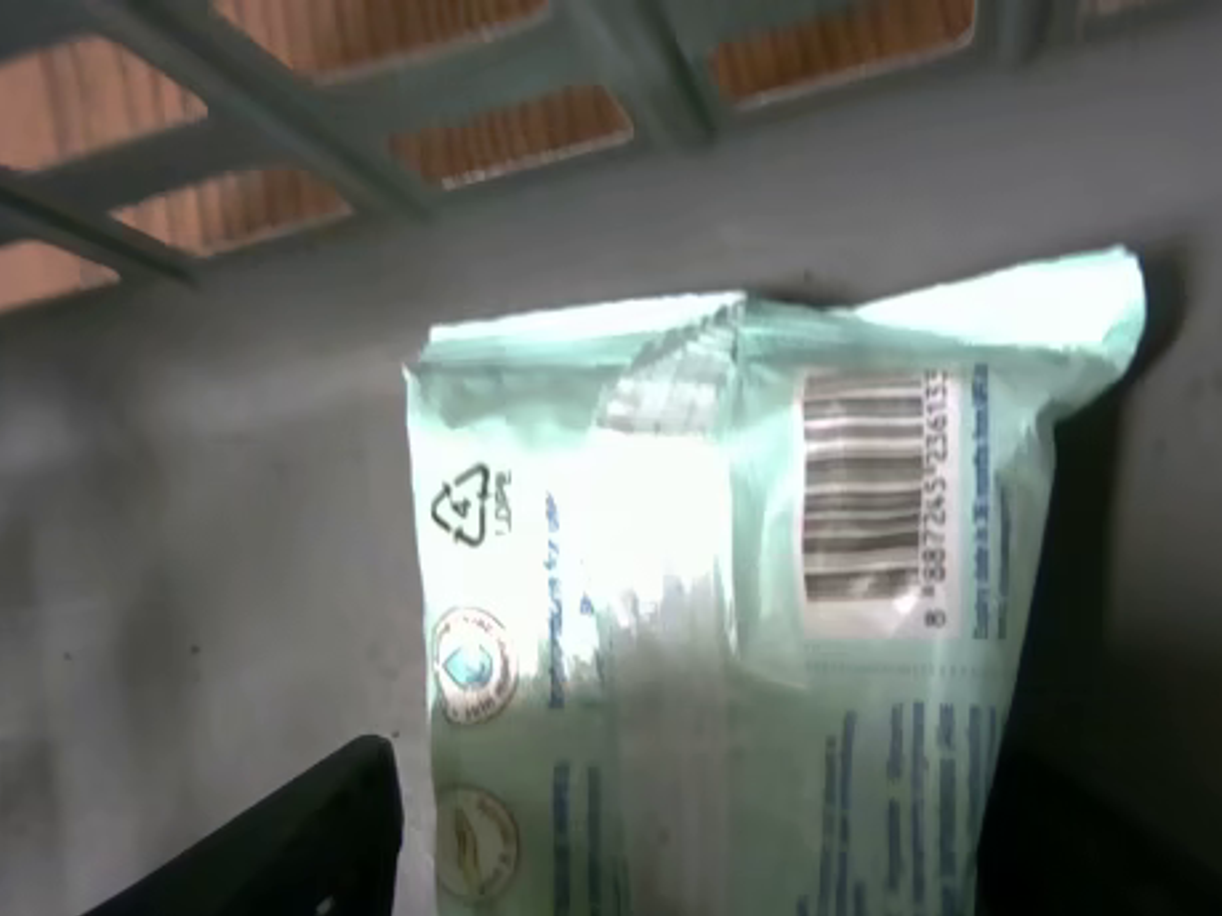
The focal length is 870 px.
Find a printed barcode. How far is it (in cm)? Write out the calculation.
Pixel: (863, 411)
Endpoints: (862, 376), (862, 597)
Size in pixels = 597 - 376 = 221 px
True size ≈ 2.0 cm
Distance = focal length · true size / size in pixels = 870 · 2.0 / 221 = 7.9 cm
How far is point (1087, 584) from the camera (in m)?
0.097
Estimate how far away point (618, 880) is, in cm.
8.5
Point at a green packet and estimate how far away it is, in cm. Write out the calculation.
Pixel: (733, 475)
Endpoints: (429, 633), (1027, 603)
Size in pixels = √((1027 - 429)² + (633 - 603)²) = 599 px
True size ≈ 6.0 cm
Distance = focal length · true size / size in pixels = 870 · 6.0 / 599 = 8.7 cm
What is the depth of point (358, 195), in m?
0.105
